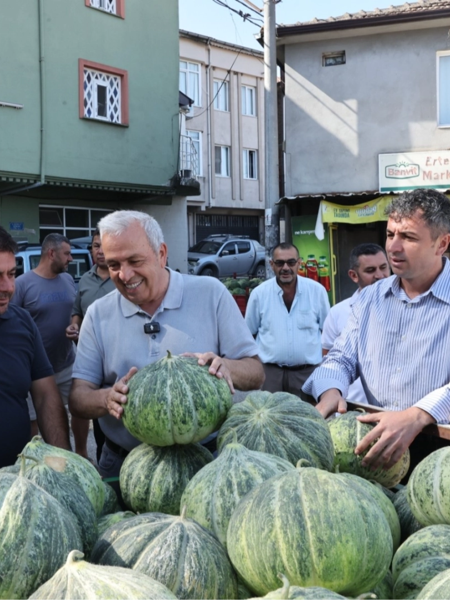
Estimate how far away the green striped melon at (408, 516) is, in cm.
217.0
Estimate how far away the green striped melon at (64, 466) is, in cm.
208.2
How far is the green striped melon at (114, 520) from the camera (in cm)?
200.8
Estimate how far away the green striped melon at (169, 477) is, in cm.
219.7
